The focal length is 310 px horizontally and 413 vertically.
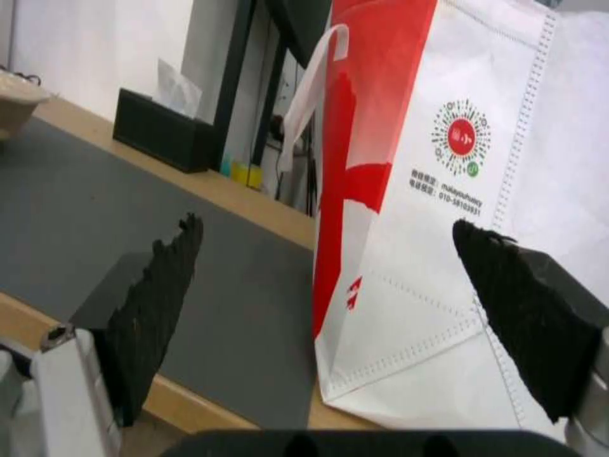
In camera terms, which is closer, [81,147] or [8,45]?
[81,147]

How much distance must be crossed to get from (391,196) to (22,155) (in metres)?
0.503

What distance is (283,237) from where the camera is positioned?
1.941ft

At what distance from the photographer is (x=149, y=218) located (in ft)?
1.434

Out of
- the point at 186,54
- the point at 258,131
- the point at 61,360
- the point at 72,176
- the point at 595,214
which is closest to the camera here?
the point at 61,360

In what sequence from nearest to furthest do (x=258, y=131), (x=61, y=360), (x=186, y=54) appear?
(x=61, y=360) < (x=186, y=54) < (x=258, y=131)

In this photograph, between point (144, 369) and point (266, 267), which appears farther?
point (266, 267)

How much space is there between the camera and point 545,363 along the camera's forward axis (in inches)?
3.26

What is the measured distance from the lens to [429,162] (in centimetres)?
24.1

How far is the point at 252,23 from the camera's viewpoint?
3.612 ft

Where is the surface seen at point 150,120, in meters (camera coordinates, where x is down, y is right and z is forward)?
(-0.192, -0.372, 0.733)

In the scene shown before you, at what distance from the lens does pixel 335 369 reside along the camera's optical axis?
0.265 m

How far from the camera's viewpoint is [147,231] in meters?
0.408

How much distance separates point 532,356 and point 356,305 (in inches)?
6.89

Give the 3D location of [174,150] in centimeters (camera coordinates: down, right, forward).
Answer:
(-13.7, -31.7, 73.6)

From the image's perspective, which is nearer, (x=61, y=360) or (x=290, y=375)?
(x=61, y=360)

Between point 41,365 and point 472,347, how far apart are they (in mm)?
276

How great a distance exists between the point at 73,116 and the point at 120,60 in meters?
0.213

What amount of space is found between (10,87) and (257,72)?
36.16 inches

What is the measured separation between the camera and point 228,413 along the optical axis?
22.1 cm

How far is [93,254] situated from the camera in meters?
0.329

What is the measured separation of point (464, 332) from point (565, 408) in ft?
0.615

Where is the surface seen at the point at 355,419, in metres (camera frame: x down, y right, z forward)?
(0.127, 0.044, 0.267)
